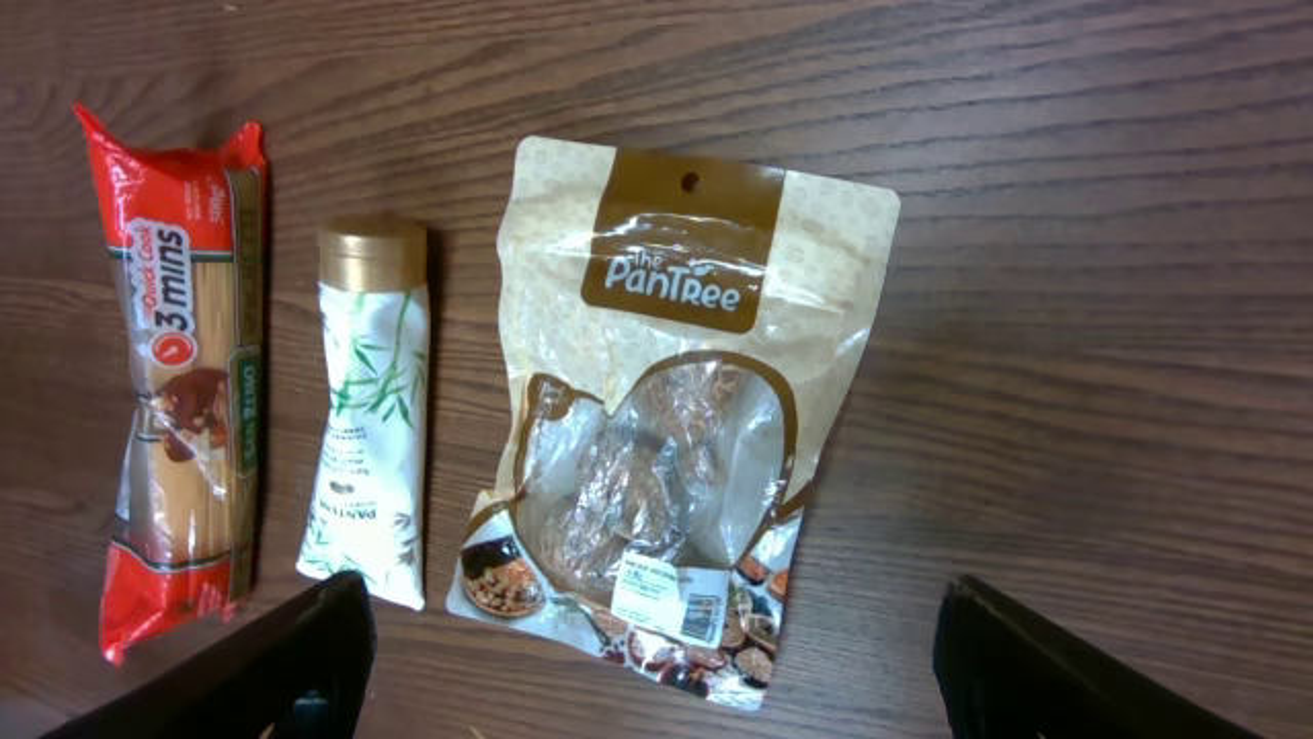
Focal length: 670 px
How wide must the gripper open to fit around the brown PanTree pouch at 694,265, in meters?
Roughly 0.140 m.
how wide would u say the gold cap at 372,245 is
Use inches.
Roughly 1.8 in.
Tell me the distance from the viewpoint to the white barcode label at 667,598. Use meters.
Roughly 0.285 m.
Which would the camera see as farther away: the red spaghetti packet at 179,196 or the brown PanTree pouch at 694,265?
The red spaghetti packet.
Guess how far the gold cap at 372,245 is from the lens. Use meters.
Roughly 0.291 m.
